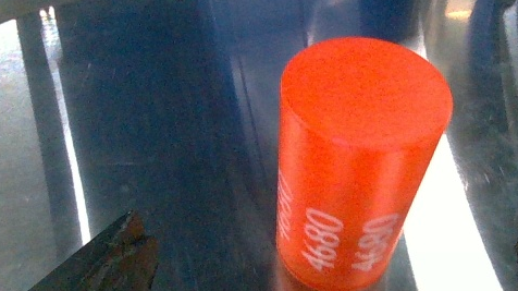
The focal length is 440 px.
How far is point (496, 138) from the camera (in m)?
0.231
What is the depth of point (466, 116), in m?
0.243
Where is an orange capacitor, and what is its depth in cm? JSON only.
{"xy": [367, 107], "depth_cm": 11.4}
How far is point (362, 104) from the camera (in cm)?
11.5
